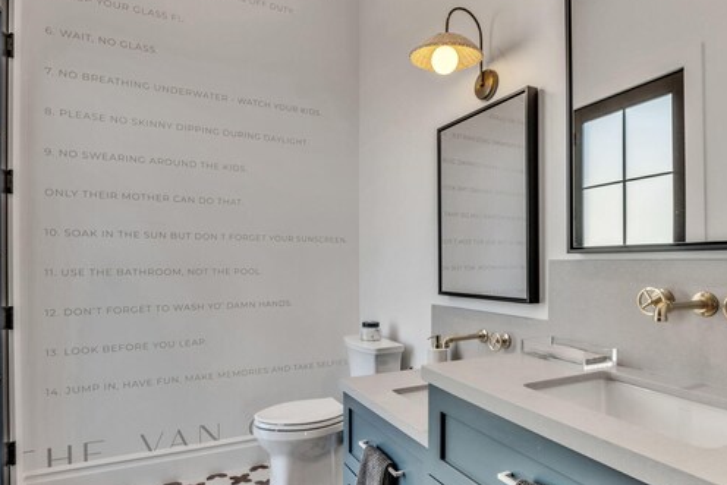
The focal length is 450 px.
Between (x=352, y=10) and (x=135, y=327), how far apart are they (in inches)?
91.5

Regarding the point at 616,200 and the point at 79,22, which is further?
the point at 79,22

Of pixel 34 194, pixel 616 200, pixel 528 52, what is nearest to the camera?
pixel 616 200

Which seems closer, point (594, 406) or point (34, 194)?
point (594, 406)

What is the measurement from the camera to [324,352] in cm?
282

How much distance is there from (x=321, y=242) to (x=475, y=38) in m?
1.45

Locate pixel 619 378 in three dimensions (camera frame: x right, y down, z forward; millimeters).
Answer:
(696, 371, 1177)

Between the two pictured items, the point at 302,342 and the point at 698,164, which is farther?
the point at 302,342

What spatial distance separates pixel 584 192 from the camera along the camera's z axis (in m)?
1.44

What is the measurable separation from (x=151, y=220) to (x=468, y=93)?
1.76 meters

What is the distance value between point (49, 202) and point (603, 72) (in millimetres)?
2482

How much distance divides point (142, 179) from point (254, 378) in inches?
50.0

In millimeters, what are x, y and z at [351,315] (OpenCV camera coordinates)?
(-76, 477, 2892)

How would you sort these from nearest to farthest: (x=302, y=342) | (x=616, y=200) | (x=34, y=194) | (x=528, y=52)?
(x=616, y=200), (x=528, y=52), (x=34, y=194), (x=302, y=342)

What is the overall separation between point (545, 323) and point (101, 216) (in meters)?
2.20

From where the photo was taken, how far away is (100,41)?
95.7 inches

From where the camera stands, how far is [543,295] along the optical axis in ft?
5.19

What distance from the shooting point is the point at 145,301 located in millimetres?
2451

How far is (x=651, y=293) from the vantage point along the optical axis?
3.76 ft

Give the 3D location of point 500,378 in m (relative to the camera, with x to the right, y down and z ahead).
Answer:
(0.35, 0.35, 1.12)

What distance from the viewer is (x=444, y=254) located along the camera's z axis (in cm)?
207

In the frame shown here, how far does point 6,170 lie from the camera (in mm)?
2127

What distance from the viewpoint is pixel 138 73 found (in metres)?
2.50
